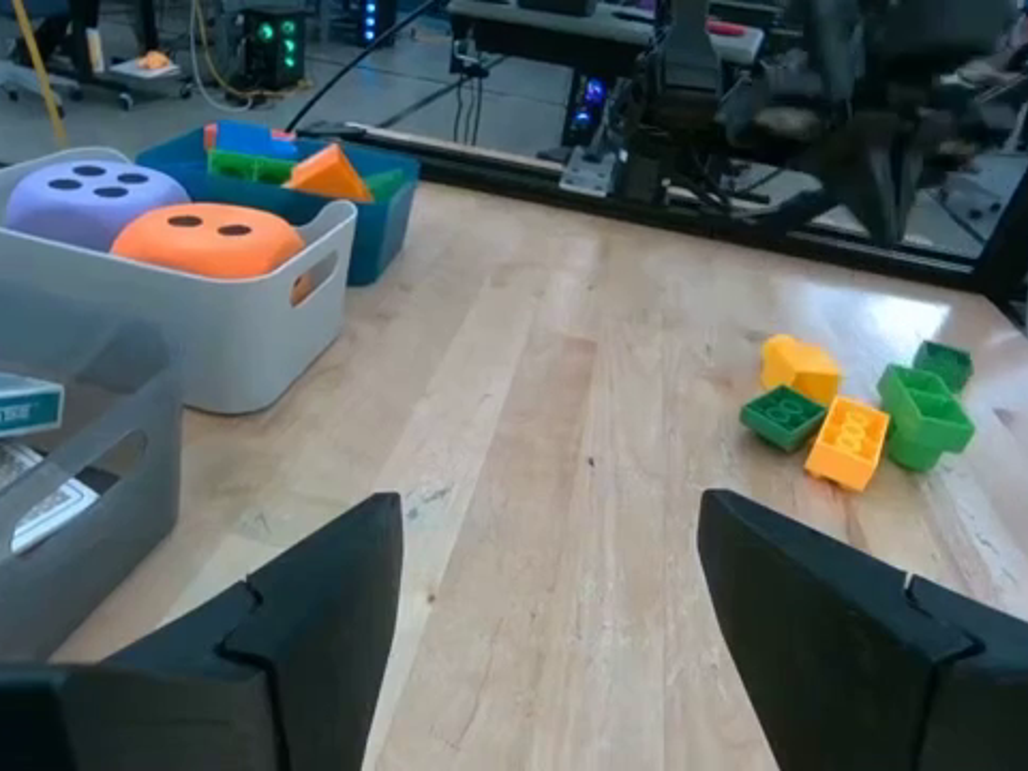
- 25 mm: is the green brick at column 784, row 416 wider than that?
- yes
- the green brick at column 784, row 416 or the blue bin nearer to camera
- the green brick
